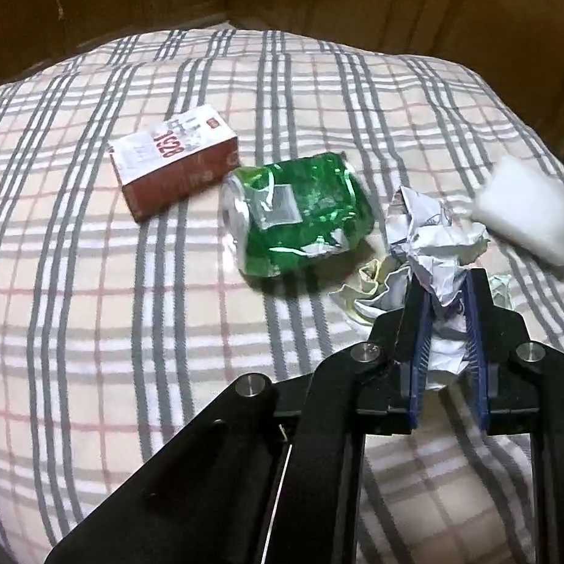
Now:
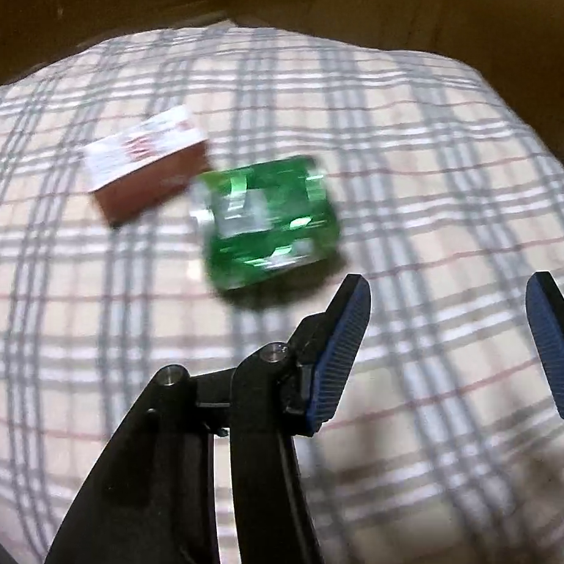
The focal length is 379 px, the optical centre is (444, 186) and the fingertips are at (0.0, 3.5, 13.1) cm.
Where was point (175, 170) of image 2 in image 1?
[204, 166]
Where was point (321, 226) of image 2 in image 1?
[350, 218]
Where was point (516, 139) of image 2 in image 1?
[522, 140]
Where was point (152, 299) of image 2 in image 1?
[186, 290]
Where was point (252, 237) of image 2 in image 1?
[286, 229]
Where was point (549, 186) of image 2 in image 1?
[555, 184]
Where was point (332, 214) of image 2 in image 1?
[364, 206]
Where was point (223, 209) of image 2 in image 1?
[258, 203]
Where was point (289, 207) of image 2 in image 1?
[323, 200]
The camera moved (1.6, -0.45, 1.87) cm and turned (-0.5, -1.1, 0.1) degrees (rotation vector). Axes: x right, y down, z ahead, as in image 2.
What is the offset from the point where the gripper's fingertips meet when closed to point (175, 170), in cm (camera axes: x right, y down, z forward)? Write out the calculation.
Match in image 1: (204, 166)
Lens distortion: too large to triangulate
Estimated depth ≈ 18.4 cm
Right of the camera ≈ -16.1 cm
Down from the camera ≈ -1.0 cm
From the fingertips = (right, down, depth) − fingertips = (-16.1, -1.0, 18.4) − (0.0, 3.5, 13.1) = (-16.1, -4.5, 5.3) cm
Is that point where the fingertips would close? no
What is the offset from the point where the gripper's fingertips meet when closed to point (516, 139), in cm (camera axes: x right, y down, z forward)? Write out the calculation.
Match in image 1: (522, 140)
Lens distortion: small
With the camera's turn undone = (522, 140) rotated by (0.5, 1.1, -0.1) degrees = (530, 136)
Parallax in x = 530 − 516 = 14 px
Pixels from centre = 530 − 444 = 86 px
Depth = (focal length × move right − pixels from centre × move ahead) / parallax = (379 × 1.6 − 86 × 1.87) / 14 = (606.4 − 160.82) / 14 = 445.58 / 14 = 31.8 cm
Right of the camera = (x − centre x) × depth / focal length = (516 − 444) × 31.8 / 379 = 6.0 cm
Down from the camera = (y − centre y) × depth / focal length = (139 − 186) × 31.8 / 379 = -3.9 cm
From the fingertips = (right, down, depth) − fingertips = (6.0, -3.9, 31.8) − (0.0, 3.5, 13.1) = (6.0, -7.4, 18.7) cm
Is that point where the fingertips would close? no
